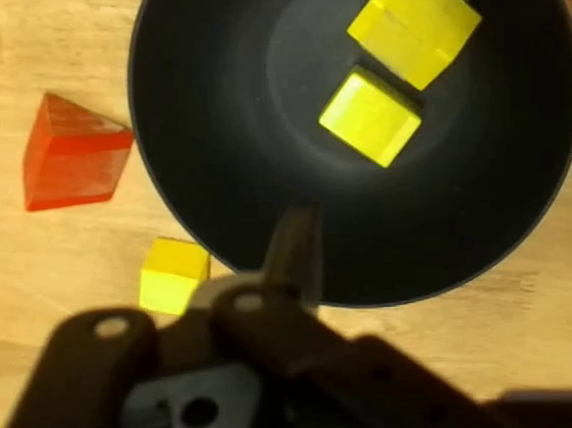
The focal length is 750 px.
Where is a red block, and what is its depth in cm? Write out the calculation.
Pixel: (76, 152)
Opposite edges: (58, 207), (90, 111)
Span in the image = sqrt((90 - 58)^2 + (207 - 111)^2) = 101 px
Real span: about 4.6 cm
Depth = focal length * real span / span in the image = 750 * 4.6 / 101 = 34.2 cm
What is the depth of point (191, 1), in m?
0.290
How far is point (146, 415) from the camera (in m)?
0.106
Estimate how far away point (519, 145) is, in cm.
31.1
